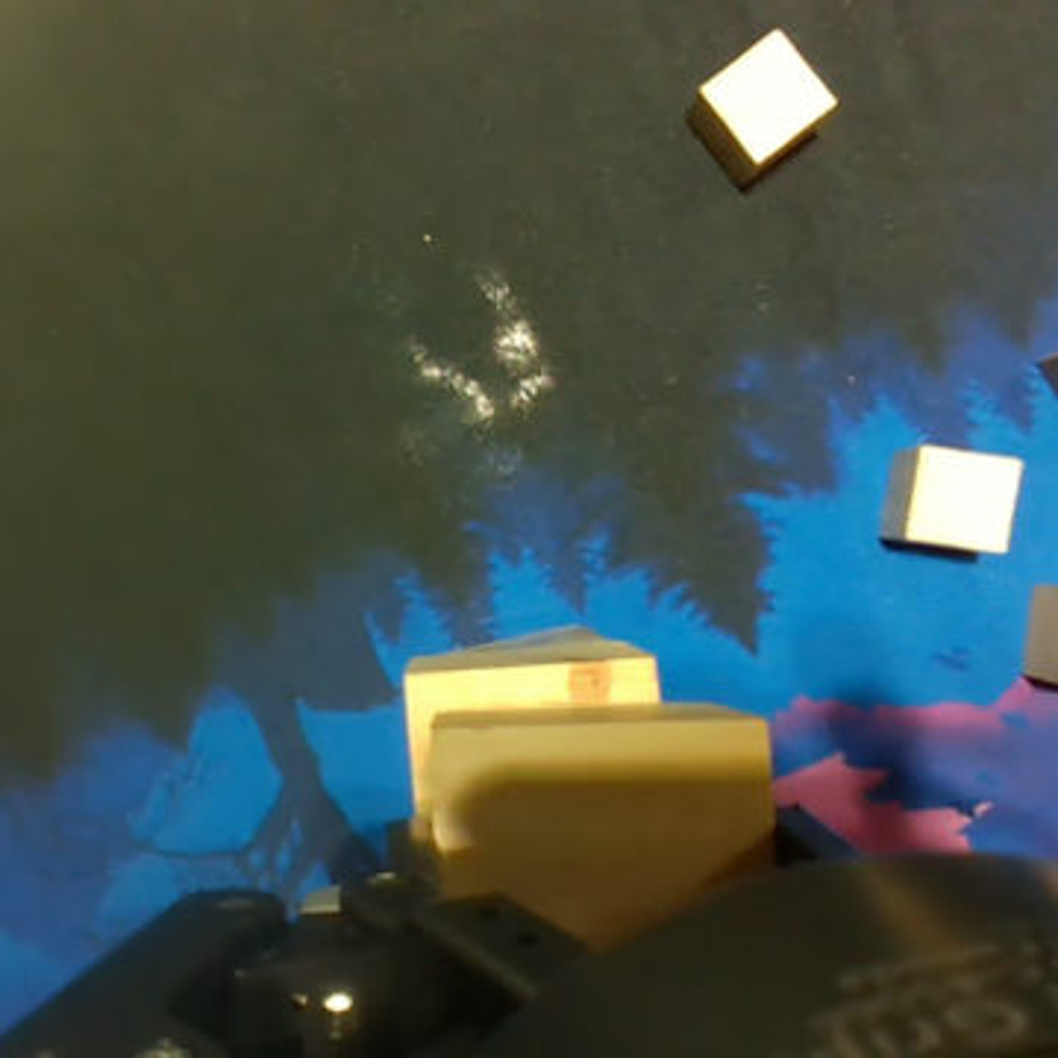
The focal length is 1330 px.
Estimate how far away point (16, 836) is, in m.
0.460
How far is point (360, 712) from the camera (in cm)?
45.1
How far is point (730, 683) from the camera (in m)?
0.443
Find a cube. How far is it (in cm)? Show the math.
Pixel: (950, 504)
Edge pixels: (944, 546), (958, 450)
Span in pixels = sqrt((958 - 944)**2 + (546 - 450)**2) = 97 px
Actual span ~ 3.0 cm
Distance = focal length * actual span / span in pixels = 1330 * 3.0 / 97 = 41.1 cm
